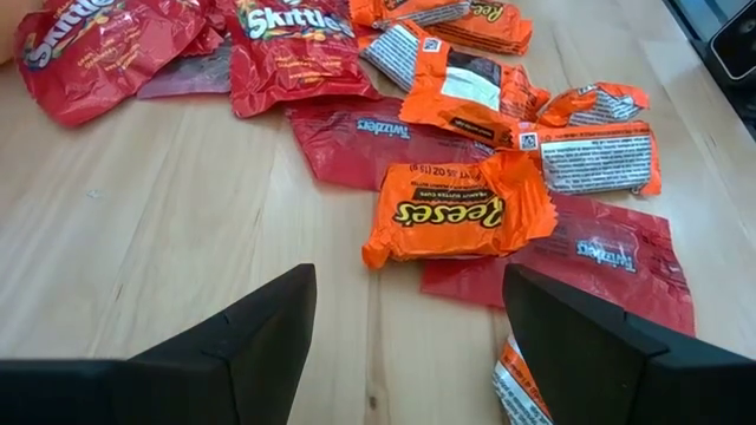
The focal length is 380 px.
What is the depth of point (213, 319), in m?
0.07
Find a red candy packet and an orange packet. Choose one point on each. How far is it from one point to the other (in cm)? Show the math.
Red candy packet: pixel (607, 254), depth ~ 16.1 cm
Orange packet: pixel (457, 210), depth ~ 15.4 cm
Difference in the image plane ~ 6.8 cm
Depth difference = 16.1 - 15.4 = 0.7 cm
Total distance = sqrt(difference in the image plane**2 + depth difference**2) = sqrt(6.8**2 + 0.7**2) = 6.8 cm
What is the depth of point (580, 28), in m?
0.27
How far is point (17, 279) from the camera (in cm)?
13.4
